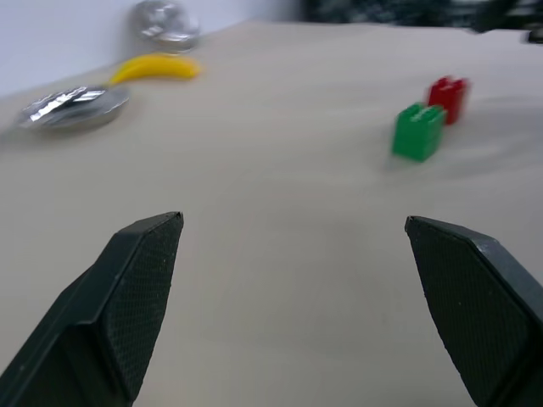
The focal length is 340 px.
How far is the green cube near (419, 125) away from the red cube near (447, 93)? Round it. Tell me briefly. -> roughly 0.08 m
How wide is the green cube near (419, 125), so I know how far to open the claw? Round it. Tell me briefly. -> The green cube near (419, 125): about 0.04 m.
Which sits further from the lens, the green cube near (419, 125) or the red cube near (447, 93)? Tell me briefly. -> That would be the red cube.
